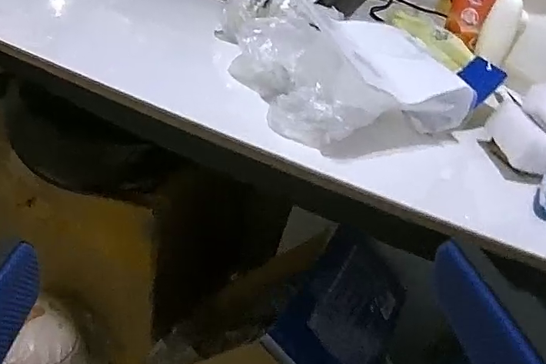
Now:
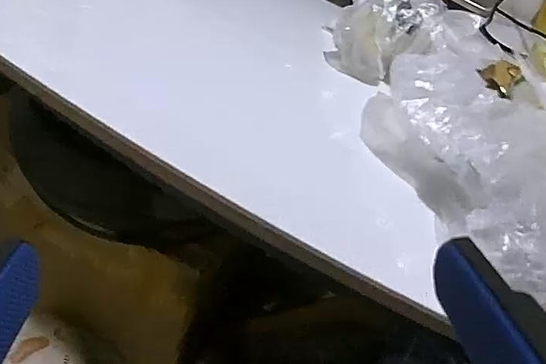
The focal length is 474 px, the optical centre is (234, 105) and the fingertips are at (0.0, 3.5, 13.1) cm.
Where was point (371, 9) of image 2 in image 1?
out of view
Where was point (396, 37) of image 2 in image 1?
[254, 11]
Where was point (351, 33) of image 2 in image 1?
[228, 14]
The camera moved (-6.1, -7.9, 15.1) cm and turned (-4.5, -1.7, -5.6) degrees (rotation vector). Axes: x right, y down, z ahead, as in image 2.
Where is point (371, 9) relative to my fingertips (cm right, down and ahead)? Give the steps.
Same point in image 1: out of view, so can't triangulate
Depth ≈ 30.6 cm
Right of the camera ≈ 9.3 cm
Down from the camera ≈ -6.5 cm
From the fingertips = (right, down, depth) - fingertips = (9.3, -6.5, 30.6) - (0.0, 3.5, 13.1) = (9.3, -10.0, 17.5) cm
Would closing now pinch that exact spot? no
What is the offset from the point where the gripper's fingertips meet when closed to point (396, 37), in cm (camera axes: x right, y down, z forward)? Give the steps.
Same point in image 1: (254, 11)
Lens distortion: small
Corrected for the turn = (254, 11) rotated by (4.5, 1.7, 5.6) degrees = (280, -25)
Disparity in x = 280 - 396 = -116 px
Pixels from centre = 280 - 234 = 46 px
Depth = (focal length * move right - pixels from centre * move ahead) / disparity = (474 * (-6.1) - 46 * 15.1) / (-116) = (-2891.4 - 694.6) / (-116) = -3586 / (-116) = 30.9 cm
Right of the camera ≈ 11.1 cm
Down from the camera ≈ -4.7 cm
From the fingertips = (right, down, depth) - fingertips = (11.1, -4.7, 30.9) - (0.0, 3.5, 13.1) = (11.1, -8.2, 17.8) cm
Would closing now pinch that exact spot? no
